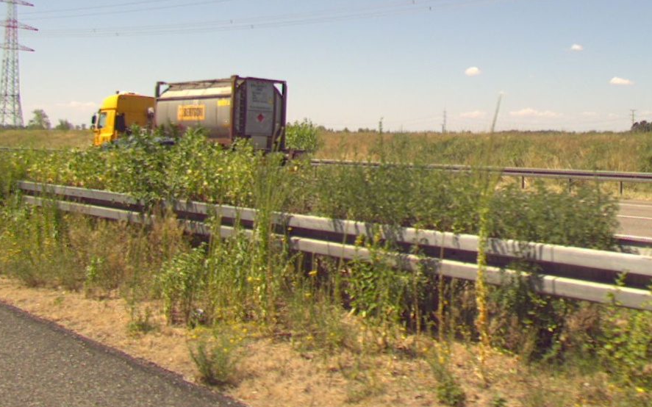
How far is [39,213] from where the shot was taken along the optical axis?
10668 millimetres

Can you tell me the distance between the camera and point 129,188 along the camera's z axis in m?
8.52

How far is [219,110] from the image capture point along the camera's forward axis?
96.8 feet

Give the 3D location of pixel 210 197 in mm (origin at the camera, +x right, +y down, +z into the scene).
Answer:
(-1162, -72, 7860)

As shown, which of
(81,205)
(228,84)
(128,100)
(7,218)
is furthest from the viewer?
(128,100)

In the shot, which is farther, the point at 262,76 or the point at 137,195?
the point at 262,76

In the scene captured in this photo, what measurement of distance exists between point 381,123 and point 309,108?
23.6m

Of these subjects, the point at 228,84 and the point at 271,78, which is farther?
the point at 228,84

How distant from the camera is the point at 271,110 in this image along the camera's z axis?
2777 centimetres

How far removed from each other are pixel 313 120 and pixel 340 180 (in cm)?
2322

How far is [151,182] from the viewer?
7507 mm

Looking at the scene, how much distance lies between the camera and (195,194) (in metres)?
7.70

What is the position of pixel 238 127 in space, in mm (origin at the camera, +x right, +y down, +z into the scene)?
(-3254, -2822, 28449)

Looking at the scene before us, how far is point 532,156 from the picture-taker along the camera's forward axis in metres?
29.6

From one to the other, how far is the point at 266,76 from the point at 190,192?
20324mm

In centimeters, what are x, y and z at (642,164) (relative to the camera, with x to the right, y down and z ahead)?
(1162, -133, 2569)

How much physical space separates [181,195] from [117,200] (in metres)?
1.33

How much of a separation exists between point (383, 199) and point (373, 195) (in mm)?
466

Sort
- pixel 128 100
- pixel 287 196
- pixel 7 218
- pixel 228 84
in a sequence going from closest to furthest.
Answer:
pixel 287 196 < pixel 7 218 < pixel 228 84 < pixel 128 100

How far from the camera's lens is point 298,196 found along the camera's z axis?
748 centimetres

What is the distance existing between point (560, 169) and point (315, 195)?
23781 millimetres

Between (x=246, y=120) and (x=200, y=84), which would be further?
(x=200, y=84)

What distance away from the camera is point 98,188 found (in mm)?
9509
